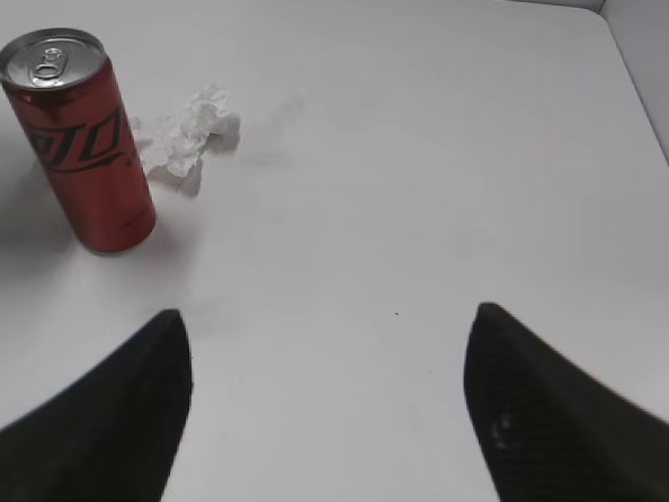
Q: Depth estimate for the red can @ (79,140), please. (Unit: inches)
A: 11.9 inches.
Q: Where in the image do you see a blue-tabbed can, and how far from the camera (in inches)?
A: I can't spot any blue-tabbed can.
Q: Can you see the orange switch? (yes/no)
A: no
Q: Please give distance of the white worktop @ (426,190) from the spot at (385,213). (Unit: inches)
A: The distance is about 1.7 inches.
